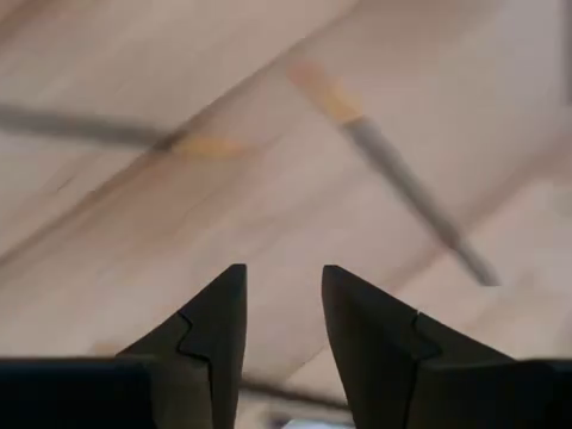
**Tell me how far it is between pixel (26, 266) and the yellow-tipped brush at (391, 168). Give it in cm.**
18.3cm

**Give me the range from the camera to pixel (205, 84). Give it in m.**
0.174m

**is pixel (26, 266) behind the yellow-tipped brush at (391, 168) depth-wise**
No

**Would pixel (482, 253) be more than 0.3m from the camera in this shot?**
No

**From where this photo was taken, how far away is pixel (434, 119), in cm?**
21.1cm

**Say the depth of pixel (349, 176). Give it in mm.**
202mm

